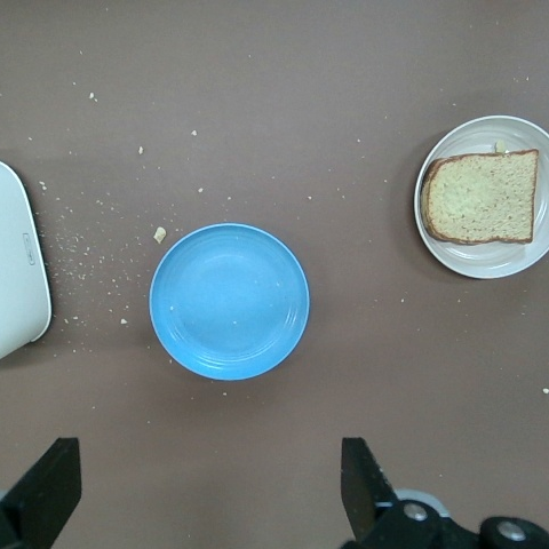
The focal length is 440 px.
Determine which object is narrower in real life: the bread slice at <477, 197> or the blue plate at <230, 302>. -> The bread slice
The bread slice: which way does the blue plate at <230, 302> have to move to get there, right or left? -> Right
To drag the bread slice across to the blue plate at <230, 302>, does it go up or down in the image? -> Down
